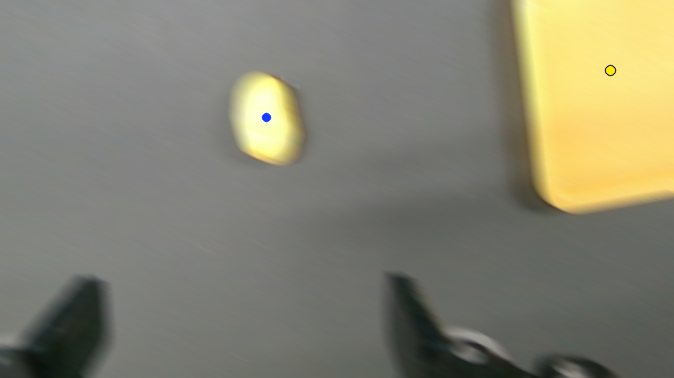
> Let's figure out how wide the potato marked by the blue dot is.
around 6.1 centimeters
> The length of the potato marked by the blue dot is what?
around 9.0 centimeters
